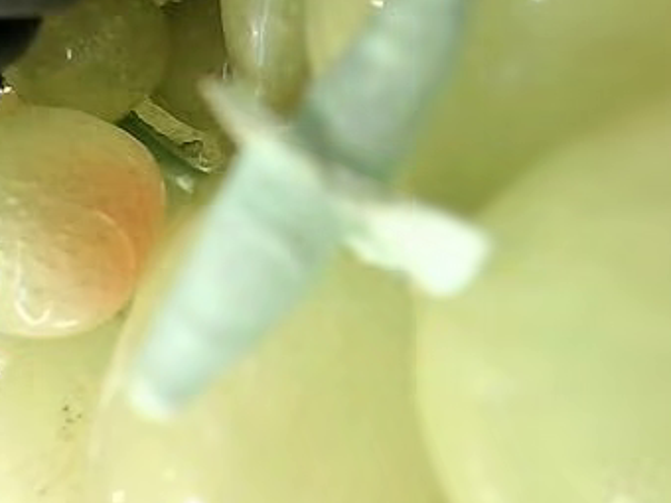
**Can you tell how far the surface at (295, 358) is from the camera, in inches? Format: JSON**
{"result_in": 2.4}

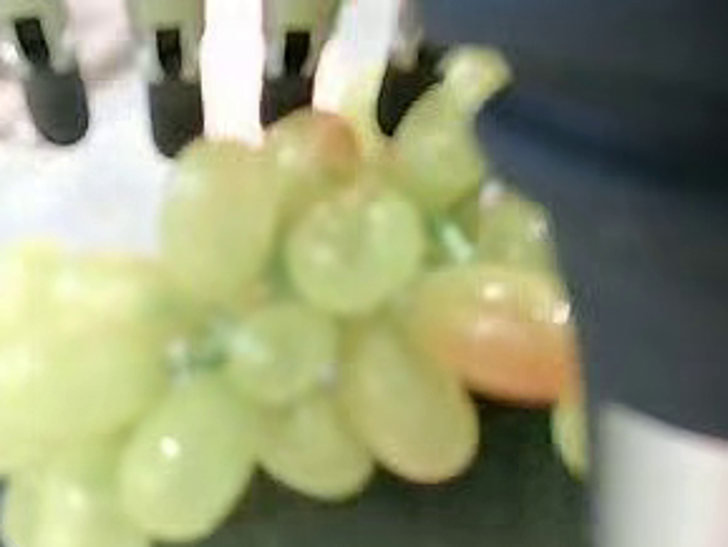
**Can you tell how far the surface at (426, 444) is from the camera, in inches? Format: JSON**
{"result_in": 5.6}

